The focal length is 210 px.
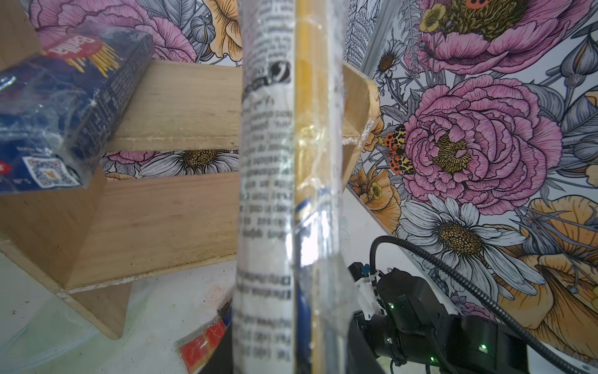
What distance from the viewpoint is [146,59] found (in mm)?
266

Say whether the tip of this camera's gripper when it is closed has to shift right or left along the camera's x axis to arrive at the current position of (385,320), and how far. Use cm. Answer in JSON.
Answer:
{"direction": "right", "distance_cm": 15.9}

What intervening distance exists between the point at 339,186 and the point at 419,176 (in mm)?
719

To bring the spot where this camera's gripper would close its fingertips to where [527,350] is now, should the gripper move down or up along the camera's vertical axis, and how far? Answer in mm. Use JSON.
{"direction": "down", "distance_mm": 133}

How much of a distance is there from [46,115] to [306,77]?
15.5cm

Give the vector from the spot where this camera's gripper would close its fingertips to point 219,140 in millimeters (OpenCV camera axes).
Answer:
(-70, -88, 114)

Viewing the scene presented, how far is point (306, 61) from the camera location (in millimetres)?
63

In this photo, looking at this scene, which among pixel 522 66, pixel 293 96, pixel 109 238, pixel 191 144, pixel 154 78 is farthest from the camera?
pixel 522 66

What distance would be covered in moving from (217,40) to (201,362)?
2.074ft

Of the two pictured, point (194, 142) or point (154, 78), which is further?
point (154, 78)

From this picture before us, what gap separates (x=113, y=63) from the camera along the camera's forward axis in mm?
199

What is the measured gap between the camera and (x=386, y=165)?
76.2 cm

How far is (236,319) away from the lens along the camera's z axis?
0.056 metres

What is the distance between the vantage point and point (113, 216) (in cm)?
36.0

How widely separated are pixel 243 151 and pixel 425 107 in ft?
2.324

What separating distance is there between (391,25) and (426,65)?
17.6cm

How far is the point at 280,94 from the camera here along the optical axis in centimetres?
6.2

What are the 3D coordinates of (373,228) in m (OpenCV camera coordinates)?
(0.289, 0.159, 0.737)

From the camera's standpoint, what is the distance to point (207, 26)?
0.474 metres

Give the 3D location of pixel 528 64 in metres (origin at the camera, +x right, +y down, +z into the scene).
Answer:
(0.485, -0.219, 0.429)

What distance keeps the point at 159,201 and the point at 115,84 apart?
26.3 centimetres

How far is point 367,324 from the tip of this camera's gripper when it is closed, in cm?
36.2

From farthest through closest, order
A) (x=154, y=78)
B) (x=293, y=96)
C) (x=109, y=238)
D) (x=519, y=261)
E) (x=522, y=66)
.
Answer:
(x=519, y=261)
(x=522, y=66)
(x=109, y=238)
(x=154, y=78)
(x=293, y=96)

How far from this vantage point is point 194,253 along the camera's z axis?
0.340m

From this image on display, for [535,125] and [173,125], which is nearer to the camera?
[173,125]

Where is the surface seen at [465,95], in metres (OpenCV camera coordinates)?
(0.438, -0.200, 0.528)

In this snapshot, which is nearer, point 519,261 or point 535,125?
point 535,125
